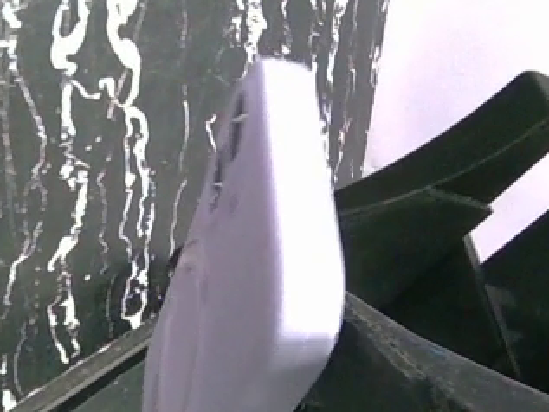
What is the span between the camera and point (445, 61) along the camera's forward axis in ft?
2.253

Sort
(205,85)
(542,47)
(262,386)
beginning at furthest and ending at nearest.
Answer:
(542,47) > (205,85) > (262,386)

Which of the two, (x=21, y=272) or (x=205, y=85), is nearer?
(x=21, y=272)

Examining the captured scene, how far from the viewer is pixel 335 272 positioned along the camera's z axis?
0.116 metres

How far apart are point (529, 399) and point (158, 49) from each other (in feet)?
1.029

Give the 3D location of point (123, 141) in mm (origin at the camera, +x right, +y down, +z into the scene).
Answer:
(-82, -35, 362)

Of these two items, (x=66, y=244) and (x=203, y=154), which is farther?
(x=203, y=154)

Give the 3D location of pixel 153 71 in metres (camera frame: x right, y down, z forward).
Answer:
(-0.067, -0.074, 0.370)

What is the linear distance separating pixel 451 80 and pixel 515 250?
50.4 centimetres

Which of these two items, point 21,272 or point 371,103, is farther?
point 371,103

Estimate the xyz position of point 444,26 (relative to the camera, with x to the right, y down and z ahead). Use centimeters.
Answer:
(15.8, -17.0, 67.8)

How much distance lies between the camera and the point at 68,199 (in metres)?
0.333

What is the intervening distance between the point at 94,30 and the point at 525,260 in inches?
8.55

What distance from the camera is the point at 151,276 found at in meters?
0.420

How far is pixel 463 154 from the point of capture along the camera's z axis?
20.2cm

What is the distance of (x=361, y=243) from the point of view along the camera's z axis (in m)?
0.214

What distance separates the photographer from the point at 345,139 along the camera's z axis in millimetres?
667

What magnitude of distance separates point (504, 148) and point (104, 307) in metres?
0.257

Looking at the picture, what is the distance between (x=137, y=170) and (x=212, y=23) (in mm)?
104

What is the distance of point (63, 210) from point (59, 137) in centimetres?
3.8

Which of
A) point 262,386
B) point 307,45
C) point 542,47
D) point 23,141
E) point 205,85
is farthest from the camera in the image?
point 542,47

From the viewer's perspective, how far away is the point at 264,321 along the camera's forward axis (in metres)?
0.115

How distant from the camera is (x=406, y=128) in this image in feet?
2.371
